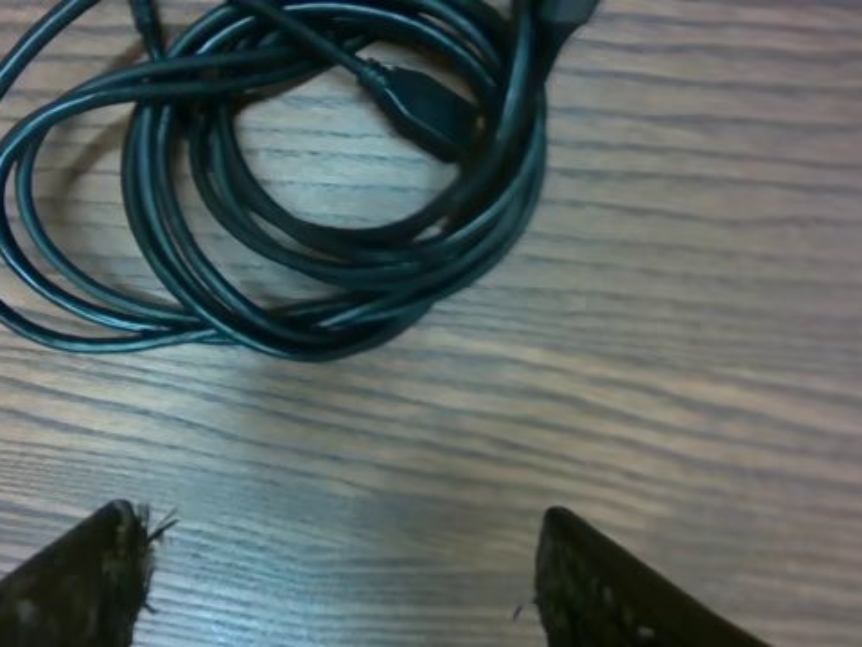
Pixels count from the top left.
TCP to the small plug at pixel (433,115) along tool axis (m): 0.106
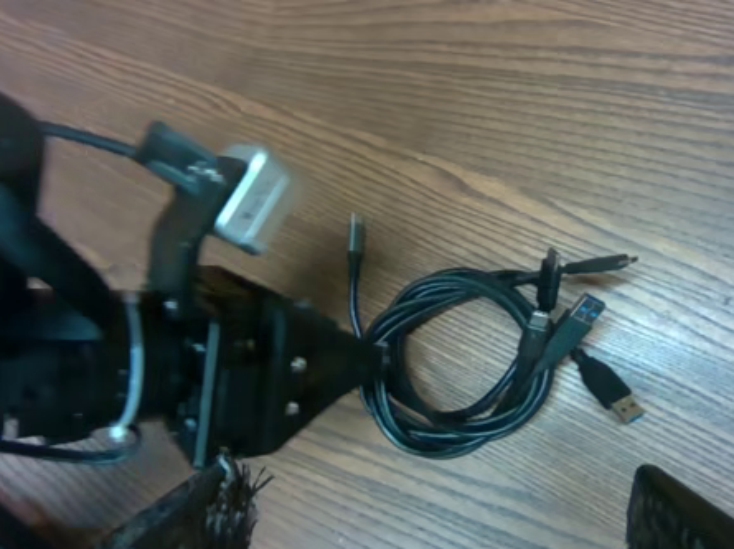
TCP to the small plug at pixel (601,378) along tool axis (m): 0.178
